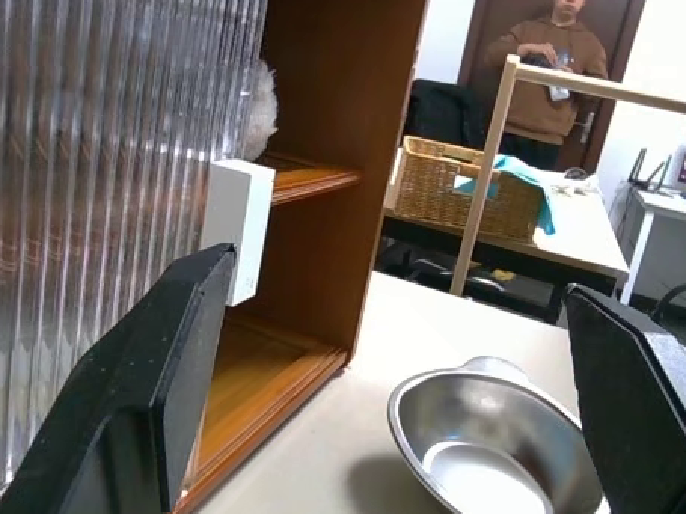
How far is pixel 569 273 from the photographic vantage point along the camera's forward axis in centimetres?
104.6

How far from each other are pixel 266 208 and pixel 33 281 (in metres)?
0.103

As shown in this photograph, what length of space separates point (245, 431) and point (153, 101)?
23.8 centimetres

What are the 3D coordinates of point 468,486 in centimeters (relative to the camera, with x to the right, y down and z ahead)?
(8.4, 15.4, 39.9)

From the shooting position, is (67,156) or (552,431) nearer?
(67,156)

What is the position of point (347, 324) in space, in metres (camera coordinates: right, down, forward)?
(0.004, 0.057, 0.508)

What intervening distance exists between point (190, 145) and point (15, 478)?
18.7 centimetres

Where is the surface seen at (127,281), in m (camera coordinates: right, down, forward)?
(-0.082, 0.009, 0.230)

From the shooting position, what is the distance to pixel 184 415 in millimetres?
82

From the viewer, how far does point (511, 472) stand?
417mm

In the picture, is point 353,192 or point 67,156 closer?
point 67,156

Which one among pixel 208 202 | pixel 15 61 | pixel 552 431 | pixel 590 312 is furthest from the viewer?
pixel 552 431

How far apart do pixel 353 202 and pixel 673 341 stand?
1.285ft

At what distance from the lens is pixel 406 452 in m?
0.363

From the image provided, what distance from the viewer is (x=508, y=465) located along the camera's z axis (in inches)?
16.64

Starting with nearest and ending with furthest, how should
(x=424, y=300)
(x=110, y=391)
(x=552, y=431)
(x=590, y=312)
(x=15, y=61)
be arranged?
(x=110, y=391) < (x=590, y=312) < (x=15, y=61) < (x=552, y=431) < (x=424, y=300)

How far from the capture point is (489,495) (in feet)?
1.291

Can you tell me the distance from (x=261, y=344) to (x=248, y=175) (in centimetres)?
28.4

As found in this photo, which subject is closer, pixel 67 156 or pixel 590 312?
pixel 590 312

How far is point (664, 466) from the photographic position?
0.077 meters

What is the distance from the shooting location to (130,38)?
0.193 metres

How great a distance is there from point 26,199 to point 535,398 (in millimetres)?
359

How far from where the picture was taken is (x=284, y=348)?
50.4 cm
